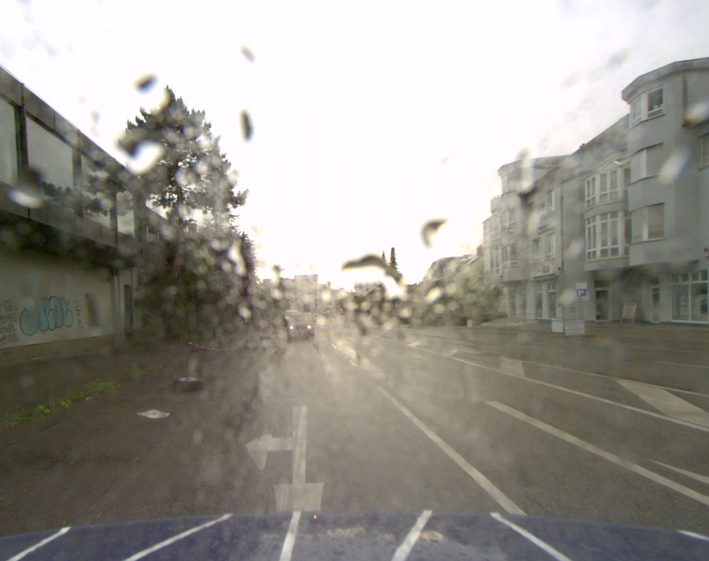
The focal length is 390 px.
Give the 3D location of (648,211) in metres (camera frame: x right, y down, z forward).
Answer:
(13.83, -3.11, 21.31)

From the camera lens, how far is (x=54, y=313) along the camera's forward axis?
11572 mm

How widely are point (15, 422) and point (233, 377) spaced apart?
551cm

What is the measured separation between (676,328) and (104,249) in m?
25.9

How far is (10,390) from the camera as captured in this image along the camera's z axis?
22.2 feet

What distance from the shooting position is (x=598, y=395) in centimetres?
762

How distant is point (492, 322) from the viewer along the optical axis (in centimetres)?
3432

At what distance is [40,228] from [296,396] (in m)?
8.35

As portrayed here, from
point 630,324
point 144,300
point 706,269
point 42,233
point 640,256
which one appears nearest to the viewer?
point 42,233

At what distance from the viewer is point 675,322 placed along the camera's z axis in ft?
71.8

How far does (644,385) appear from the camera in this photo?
8512 mm

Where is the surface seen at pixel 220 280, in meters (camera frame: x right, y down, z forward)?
(-8.04, 0.01, 21.99)

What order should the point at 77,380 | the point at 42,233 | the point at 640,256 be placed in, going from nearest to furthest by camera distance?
the point at 77,380 < the point at 42,233 < the point at 640,256

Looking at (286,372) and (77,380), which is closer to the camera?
(77,380)

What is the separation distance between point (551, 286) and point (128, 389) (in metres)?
27.4

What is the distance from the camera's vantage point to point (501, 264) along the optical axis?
34140 millimetres

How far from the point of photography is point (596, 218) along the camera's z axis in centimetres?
2488

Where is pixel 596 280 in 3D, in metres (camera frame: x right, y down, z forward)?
(14.15, 0.17, 25.62)

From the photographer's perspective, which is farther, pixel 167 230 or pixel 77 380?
pixel 167 230

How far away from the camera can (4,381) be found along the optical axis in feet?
24.7

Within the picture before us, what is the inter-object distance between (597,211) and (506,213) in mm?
9543

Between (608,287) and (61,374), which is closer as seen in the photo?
(61,374)

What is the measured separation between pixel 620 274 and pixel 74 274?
28605 millimetres
